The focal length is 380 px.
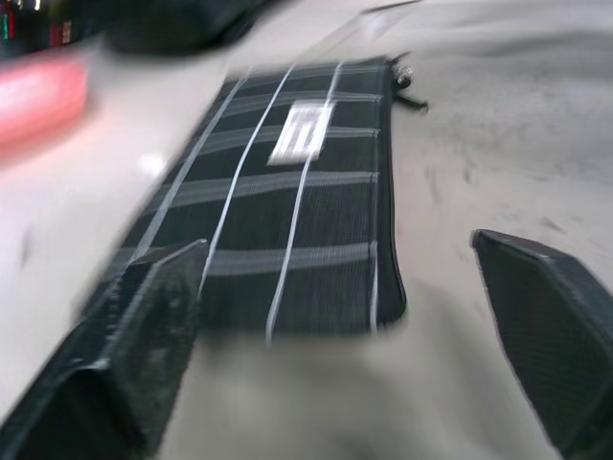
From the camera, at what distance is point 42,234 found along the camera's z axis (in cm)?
19.0

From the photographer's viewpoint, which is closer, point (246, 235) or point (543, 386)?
point (543, 386)

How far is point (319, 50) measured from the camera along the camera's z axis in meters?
0.338

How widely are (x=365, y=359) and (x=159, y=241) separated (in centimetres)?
9.0

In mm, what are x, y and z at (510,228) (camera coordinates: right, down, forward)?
(79, -1, 146)

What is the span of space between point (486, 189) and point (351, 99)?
0.309 ft

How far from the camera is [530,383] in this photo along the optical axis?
75 mm

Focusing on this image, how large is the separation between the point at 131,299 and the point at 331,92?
192 mm

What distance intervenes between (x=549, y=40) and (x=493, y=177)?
17.8 centimetres

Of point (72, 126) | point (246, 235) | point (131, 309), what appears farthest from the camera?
point (72, 126)

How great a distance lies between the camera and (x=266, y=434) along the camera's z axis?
10.1cm

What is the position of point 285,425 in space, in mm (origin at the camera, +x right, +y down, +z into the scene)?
(-6, 53, 102)

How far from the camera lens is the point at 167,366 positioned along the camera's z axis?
0.073m

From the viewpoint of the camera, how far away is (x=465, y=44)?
28.9 cm

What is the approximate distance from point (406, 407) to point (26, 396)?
0.087 meters

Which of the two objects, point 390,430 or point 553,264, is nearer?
point 553,264

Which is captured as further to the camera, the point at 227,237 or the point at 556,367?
the point at 227,237

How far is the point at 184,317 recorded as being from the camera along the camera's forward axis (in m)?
0.081

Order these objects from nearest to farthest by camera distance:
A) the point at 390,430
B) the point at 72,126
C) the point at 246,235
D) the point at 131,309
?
the point at 131,309
the point at 390,430
the point at 246,235
the point at 72,126

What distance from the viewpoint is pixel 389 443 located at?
0.098 meters

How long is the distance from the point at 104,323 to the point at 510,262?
0.081 m

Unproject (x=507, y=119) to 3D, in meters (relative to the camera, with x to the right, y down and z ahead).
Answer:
(0.110, -0.062, 0.205)

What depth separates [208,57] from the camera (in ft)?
1.221
